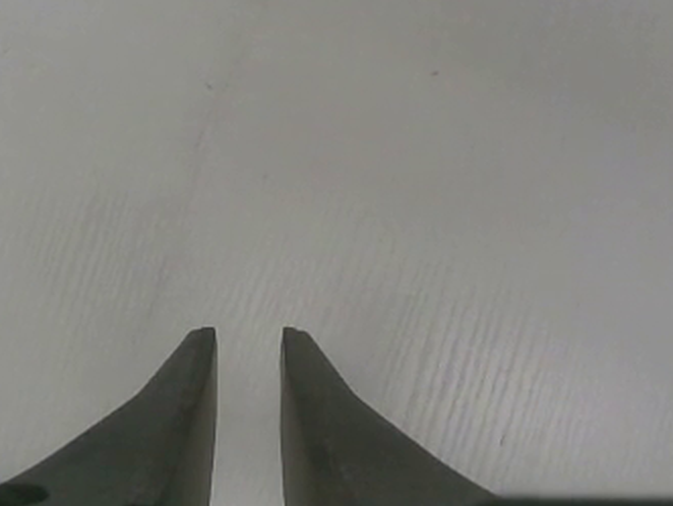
Prompt: Hey, which is nearer the camera, point [671, 35] or point [393, 472]?
Response: Point [393, 472].

Prompt: distance from camera to point [482, 129]? Report lengths in centimetres.
Response: 33.9 centimeters.

Prompt: Less than 68 centimeters from the camera: is that where point [659, 411] is? Return a boolean.
Response: True

Prompt: For this image, determine the depth of point [655, 19]. Report lengths in centimetres.
Response: 34.5 centimeters.

Prompt: Depth to point [407, 232], please. Report lengths in centimetres.
Response: 33.4 centimeters.

